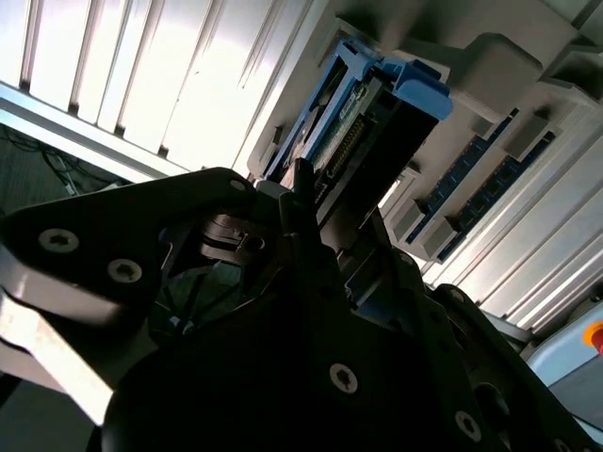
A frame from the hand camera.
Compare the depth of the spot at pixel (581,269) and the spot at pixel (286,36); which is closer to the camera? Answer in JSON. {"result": "spot at pixel (286,36)"}
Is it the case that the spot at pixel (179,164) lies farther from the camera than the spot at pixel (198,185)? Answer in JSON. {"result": true}
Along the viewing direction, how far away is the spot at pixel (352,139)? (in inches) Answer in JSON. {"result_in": 5.1}
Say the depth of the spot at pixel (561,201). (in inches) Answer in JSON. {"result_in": 13.5}
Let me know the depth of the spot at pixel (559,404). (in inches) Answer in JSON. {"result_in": 3.7}
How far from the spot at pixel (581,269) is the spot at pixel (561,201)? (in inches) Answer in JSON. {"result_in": 3.6}
